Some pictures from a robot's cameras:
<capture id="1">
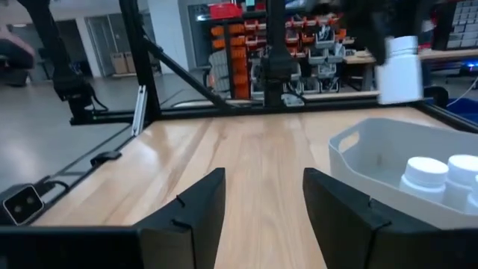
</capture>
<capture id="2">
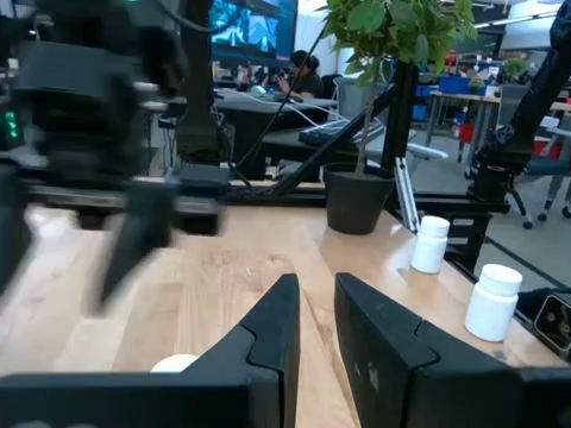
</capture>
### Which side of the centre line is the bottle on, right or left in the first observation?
right

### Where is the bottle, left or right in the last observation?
right

